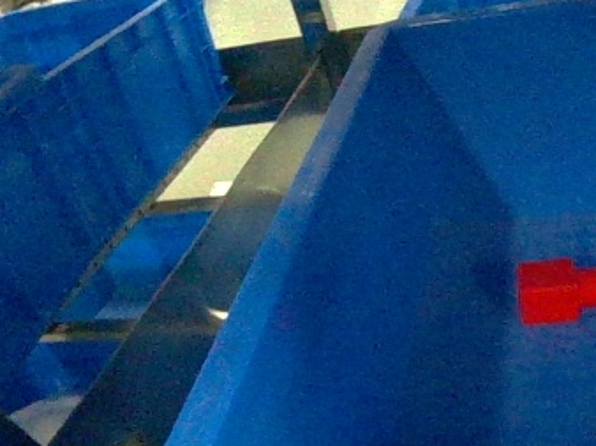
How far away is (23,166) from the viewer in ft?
2.008

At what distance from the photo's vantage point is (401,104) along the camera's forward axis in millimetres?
481

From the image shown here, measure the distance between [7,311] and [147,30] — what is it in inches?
15.71

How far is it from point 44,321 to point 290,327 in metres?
0.399

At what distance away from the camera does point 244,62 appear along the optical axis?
101.4 cm

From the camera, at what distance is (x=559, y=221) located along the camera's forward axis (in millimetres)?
538

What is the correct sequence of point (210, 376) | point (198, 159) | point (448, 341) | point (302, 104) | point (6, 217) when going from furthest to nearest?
1. point (198, 159)
2. point (302, 104)
3. point (6, 217)
4. point (448, 341)
5. point (210, 376)

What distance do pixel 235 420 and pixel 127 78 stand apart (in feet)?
2.047

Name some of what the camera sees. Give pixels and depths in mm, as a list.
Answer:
- red block [563, 289]: 439 mm

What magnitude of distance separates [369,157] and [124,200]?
0.419m

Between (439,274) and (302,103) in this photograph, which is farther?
(302,103)

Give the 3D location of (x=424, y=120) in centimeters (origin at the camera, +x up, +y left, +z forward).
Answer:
(7.3, -9.2, 51.1)

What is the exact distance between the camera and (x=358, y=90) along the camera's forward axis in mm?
425

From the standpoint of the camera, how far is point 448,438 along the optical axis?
0.401m

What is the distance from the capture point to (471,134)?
0.534 meters

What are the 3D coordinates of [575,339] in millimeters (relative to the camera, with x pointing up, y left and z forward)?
(-75, -180, 435)

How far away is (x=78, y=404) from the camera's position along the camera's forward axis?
1.409ft

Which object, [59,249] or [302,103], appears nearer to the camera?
[59,249]
